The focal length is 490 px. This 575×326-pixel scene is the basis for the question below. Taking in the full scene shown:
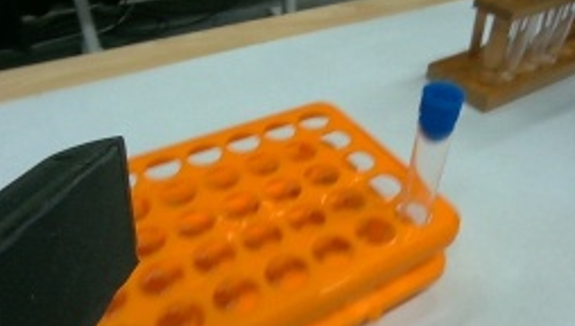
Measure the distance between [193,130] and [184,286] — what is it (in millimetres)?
185

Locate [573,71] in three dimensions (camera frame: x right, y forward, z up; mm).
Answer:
(262, 426, 84)

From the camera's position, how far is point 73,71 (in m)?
0.477

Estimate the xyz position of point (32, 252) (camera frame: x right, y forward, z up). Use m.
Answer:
(-0.032, 0.066, -0.011)

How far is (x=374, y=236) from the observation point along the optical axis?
0.716ft

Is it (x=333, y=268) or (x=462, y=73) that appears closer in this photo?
(x=333, y=268)

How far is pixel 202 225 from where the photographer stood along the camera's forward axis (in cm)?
23.0

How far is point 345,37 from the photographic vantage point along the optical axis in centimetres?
49.2

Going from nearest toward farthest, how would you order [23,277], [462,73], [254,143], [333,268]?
[23,277], [333,268], [254,143], [462,73]

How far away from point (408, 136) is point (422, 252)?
0.502 ft

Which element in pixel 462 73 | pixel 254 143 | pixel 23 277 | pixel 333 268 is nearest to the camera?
pixel 23 277

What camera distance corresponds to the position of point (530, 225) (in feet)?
0.938

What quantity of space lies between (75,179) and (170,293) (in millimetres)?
132

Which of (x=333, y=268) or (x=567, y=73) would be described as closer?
(x=333, y=268)

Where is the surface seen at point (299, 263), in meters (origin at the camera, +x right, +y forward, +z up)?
(0.006, 0.209, -0.042)

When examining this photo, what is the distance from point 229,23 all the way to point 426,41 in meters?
1.626

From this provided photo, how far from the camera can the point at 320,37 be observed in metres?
0.491

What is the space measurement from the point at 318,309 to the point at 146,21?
1.996 metres

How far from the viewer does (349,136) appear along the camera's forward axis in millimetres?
277

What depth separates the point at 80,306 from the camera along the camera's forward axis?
0.252 feet

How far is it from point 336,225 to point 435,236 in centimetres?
4.6

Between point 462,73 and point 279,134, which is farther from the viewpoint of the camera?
point 462,73

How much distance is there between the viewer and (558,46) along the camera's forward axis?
1.359ft
